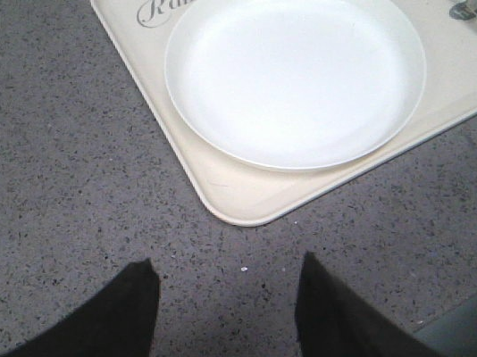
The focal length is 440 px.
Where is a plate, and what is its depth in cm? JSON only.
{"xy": [293, 85], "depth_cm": 32.7}
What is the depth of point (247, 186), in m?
0.293
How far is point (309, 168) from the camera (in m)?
0.281
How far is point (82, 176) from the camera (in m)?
0.305
